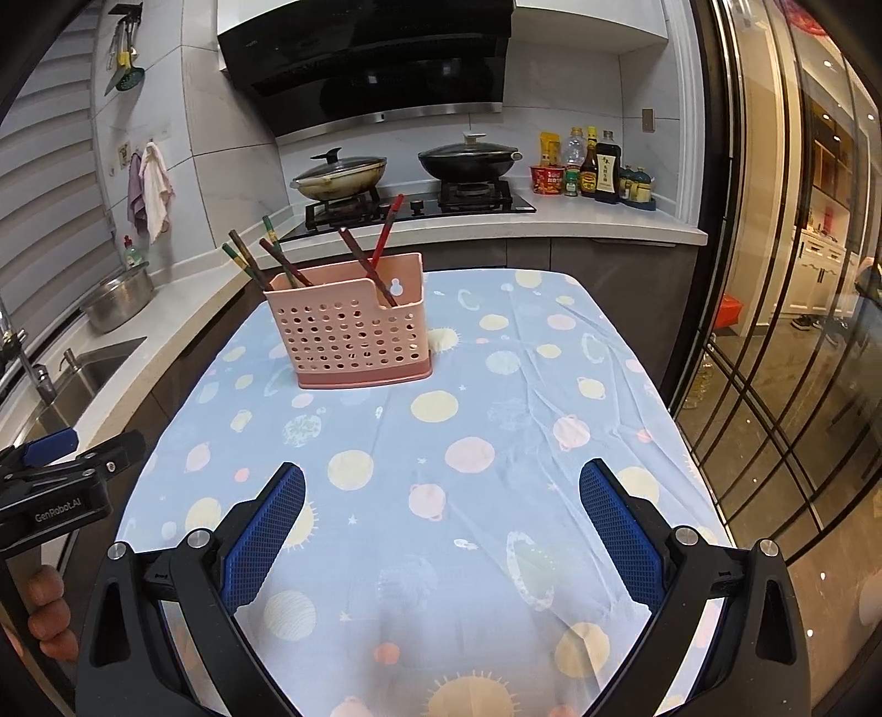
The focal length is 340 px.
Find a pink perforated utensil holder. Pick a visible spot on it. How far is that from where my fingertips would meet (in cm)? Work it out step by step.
Where the fingertips would meet: pixel (446, 465), depth ≈ 12.9 cm
Pink perforated utensil holder: pixel (341, 335), depth ≈ 38.4 cm
Forward = object depth - fingertip depth = 38.4 - 12.9 = 25.5 cm
Right of the fingertips ≈ -11.9 cm
Down from the fingertips ≈ -7.8 cm
Straight-line distance = √(forward² + right² + down²) = √(25.5² + (-11.9)² + (-7.8)²) = 29.2 cm
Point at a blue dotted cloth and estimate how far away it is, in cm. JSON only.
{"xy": [442, 576], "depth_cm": 23.8}
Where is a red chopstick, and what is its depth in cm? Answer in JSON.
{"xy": [396, 205], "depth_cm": 34.9}
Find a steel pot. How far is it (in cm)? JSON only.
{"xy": [473, 160], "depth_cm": 84.3}
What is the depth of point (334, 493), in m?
0.306
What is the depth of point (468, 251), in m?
0.834
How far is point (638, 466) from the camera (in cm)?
29.7
